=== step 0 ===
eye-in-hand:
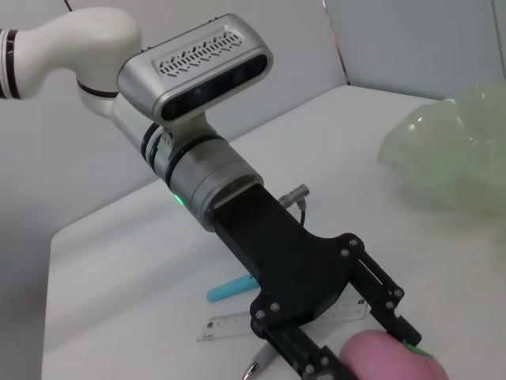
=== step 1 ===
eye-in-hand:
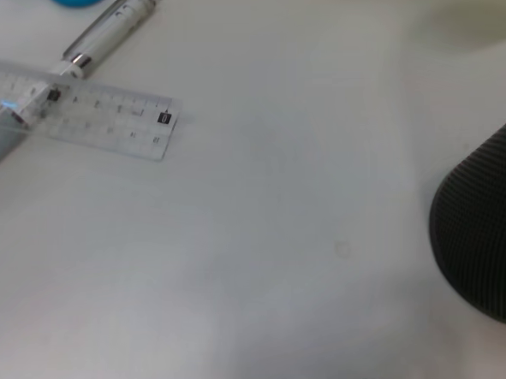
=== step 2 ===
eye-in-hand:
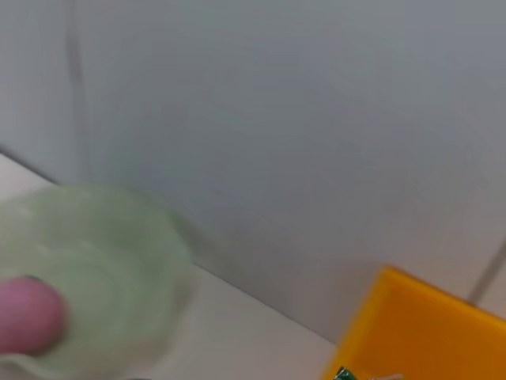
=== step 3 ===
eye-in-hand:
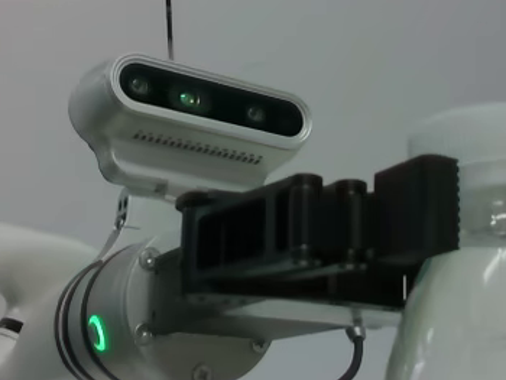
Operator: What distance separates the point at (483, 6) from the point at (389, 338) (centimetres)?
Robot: 30.6 cm
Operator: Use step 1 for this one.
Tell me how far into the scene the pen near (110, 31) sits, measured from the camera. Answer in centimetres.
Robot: 24.5 cm
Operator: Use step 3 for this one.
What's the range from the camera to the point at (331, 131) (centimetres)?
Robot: 75.2 cm
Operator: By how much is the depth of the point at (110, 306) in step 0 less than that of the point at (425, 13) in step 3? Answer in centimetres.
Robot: 20.1 cm
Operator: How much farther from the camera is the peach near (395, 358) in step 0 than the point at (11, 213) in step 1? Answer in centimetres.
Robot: 4.8 cm
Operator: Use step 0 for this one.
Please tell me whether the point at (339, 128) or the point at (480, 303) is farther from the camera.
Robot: the point at (339, 128)
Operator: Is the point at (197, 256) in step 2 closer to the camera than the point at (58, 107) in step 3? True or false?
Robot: true
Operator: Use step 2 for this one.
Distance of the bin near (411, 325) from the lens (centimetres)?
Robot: 37.3 cm
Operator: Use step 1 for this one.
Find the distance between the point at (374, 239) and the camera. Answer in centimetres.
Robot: 22.5 cm
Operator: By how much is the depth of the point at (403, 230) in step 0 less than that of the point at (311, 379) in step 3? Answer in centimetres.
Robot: 31.3 cm
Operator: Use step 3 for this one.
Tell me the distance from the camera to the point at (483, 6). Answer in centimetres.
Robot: 75.2 cm
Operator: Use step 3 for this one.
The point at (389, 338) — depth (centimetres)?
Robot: 78.2 cm
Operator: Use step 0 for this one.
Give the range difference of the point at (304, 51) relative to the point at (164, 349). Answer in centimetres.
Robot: 44.3 cm
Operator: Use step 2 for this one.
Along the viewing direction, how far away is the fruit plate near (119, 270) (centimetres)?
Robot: 47.8 cm
